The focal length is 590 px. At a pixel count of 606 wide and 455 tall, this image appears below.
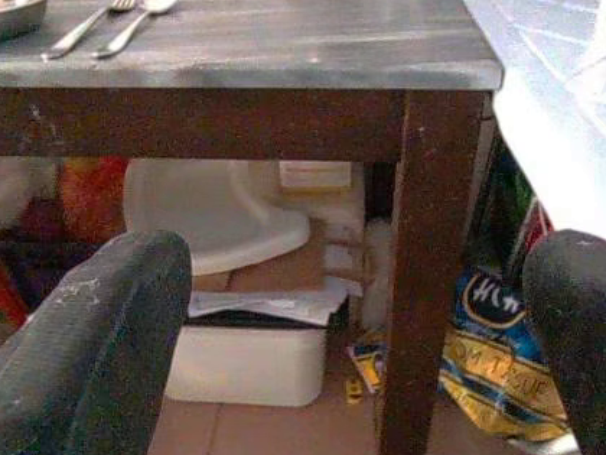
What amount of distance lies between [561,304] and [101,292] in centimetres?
6.7

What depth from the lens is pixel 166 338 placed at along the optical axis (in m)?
0.092

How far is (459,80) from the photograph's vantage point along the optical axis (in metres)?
0.423

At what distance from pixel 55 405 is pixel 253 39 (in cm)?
45.7

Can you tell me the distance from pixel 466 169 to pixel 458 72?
0.296 feet

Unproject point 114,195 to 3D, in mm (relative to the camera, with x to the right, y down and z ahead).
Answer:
(-333, -55, 1060)

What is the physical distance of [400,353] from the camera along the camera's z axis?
0.633 meters

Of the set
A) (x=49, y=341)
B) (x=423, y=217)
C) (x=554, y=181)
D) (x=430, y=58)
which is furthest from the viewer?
(x=423, y=217)

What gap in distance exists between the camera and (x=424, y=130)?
1.520 feet

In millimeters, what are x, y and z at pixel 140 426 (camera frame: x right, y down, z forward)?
(-22, 27, 79)

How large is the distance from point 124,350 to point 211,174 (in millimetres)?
998

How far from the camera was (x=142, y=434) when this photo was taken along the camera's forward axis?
0.262 ft

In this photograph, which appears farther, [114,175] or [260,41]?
[114,175]

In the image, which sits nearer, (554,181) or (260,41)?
(554,181)

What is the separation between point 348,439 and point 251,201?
0.427m

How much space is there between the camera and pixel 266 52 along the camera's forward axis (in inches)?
17.97

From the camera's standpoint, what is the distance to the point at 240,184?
3.376 feet

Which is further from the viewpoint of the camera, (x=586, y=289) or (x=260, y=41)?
(x=260, y=41)

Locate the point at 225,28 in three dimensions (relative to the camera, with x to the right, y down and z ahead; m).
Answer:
(-0.066, -0.172, 0.514)

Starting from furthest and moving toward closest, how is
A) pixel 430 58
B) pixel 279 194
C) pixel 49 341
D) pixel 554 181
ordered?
pixel 279 194 → pixel 430 58 → pixel 554 181 → pixel 49 341

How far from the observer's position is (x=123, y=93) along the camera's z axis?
1.567ft

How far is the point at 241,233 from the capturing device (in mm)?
948

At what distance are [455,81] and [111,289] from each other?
15.33 inches
